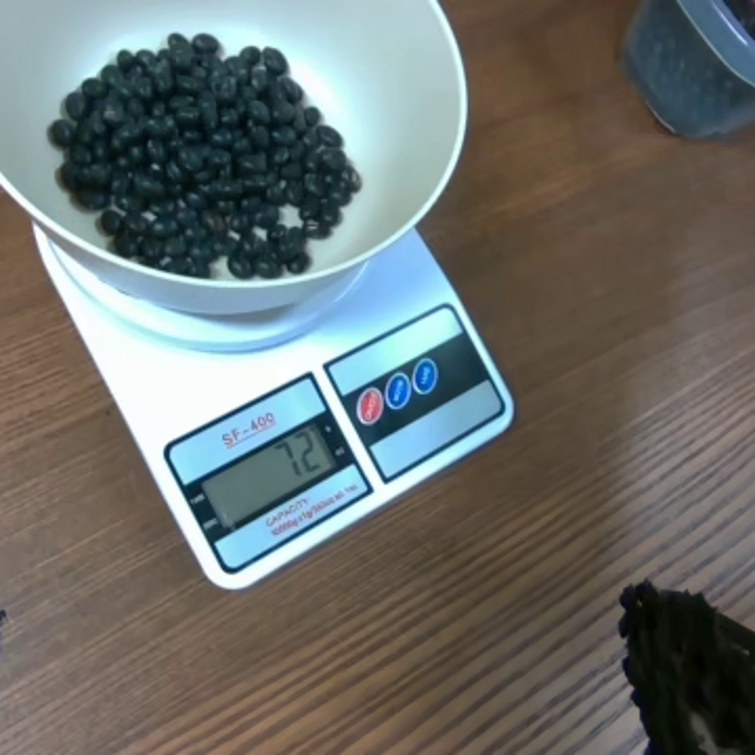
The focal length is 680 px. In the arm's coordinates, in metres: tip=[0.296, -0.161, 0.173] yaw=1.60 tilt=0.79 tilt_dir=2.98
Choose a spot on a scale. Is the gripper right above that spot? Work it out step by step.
Scale: at (300, 407)
Where the gripper would land: (238, 607)
Offset right in the image ≈ 0.019 m
Offset up in the image ≈ 0.076 m
Image right, in the arm's axes = (cos(yaw), sin(yaw)) = (cos(1.60), sin(1.60)) = (-0.029, 1.000)
Image up, in the arm's axes = (-sin(yaw), cos(yaw)) = (-1.000, -0.029)
Move = offset right × image right + offset up × image up = 0.019 × (-0.029, 1.000) + 0.076 × (-1.000, -0.029) = (-0.077, 0.017) m
Target = tip + move = (0.296, -0.161) + (-0.077, 0.017) = (0.219, -0.144) m
Distance to move = √((-0.077)² + 0.017²) = 0.079 m
Lined up (within 0.02 m)? 0.079 ≥ 0.02, so no
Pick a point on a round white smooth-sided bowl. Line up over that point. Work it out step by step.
Round white smooth-sided bowl: at (372, 49)
Where the gripper would land: (238, 607)
Offset right in the image ≈ 0.038 m
Offset up in the image ≈ 0.217 m
Image right, in the arm's axes = (cos(yaw), sin(yaw)) = (cos(1.60), sin(1.60)) = (-0.029, 1.000)
Image up, in the arm's axes = (-sin(yaw), cos(yaw)) = (-1.000, -0.029)
Move = offset right × image right + offset up × image up = 0.038 × (-0.029, 1.000) + 0.217 × (-1.000, -0.029) = (-0.218, 0.032) m
Target = tip + move = (0.296, -0.161) + (-0.218, 0.032) = (0.078, -0.129) m
Distance to move = √((-0.218)² + 0.032²) = 0.220 m
Lined up before moving (within 0.02 m)? 0.220 ≥ 0.02, so no
